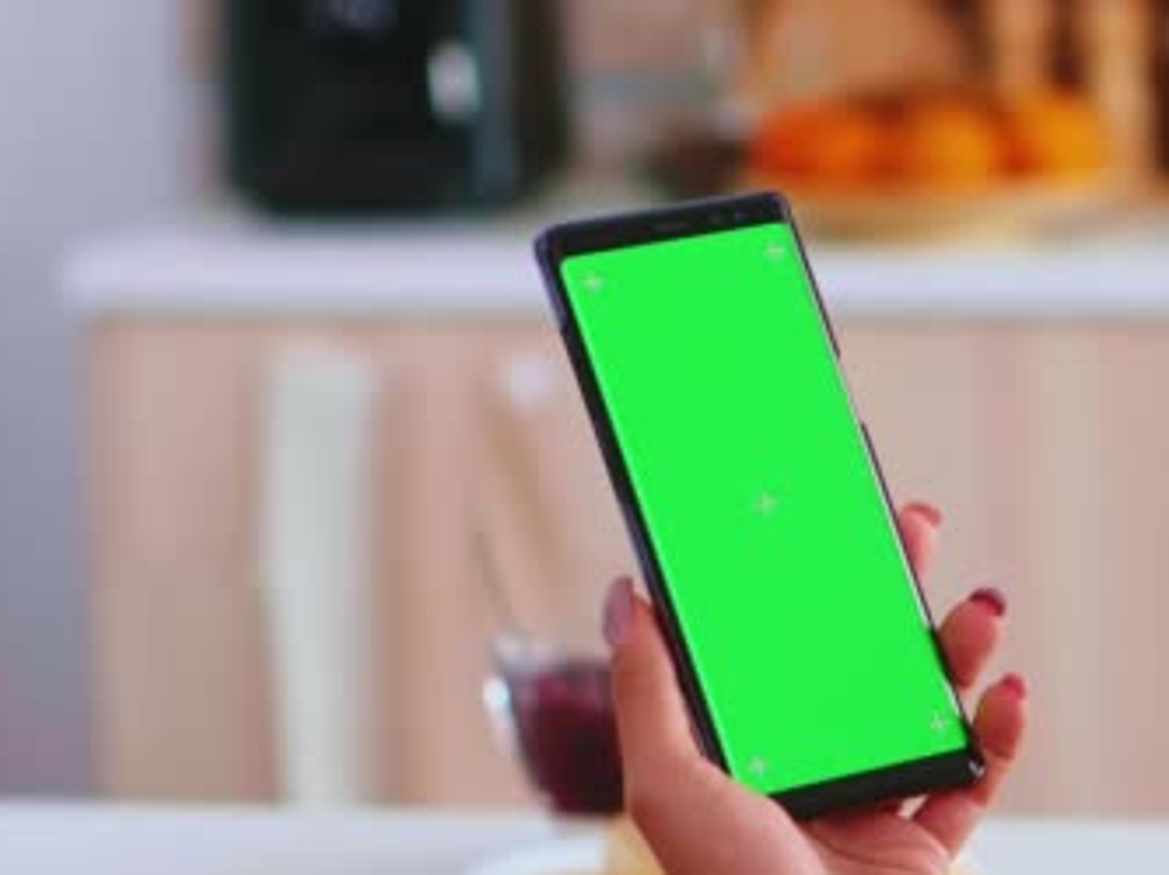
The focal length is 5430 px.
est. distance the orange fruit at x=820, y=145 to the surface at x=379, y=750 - 0.42 metres
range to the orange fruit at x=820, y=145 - 2.98 metres
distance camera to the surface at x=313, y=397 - 2.96 metres
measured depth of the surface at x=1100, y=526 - 2.93 metres
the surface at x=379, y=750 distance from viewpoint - 3.03 metres
